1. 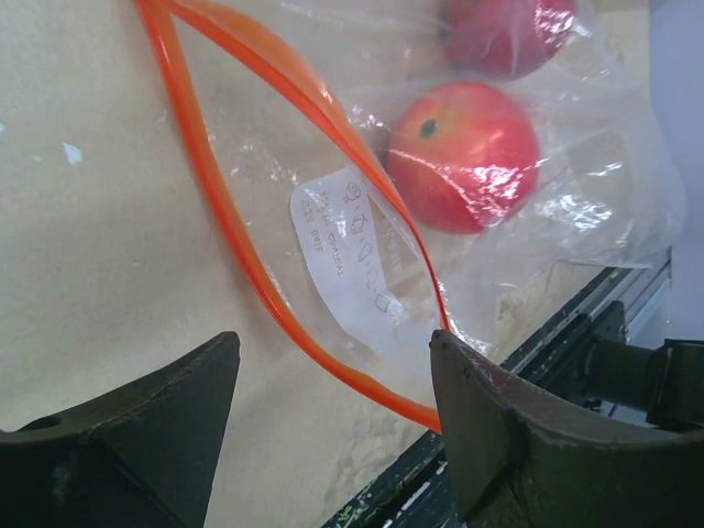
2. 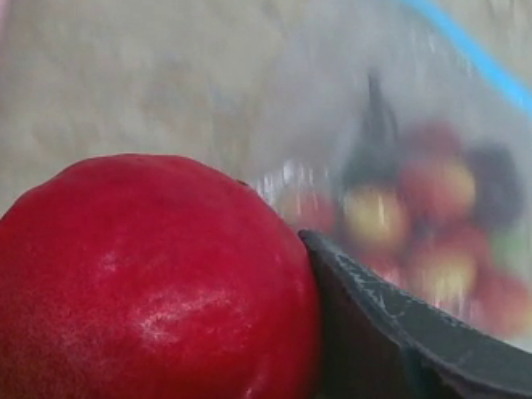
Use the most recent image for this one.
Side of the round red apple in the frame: left.
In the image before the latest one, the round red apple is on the right.
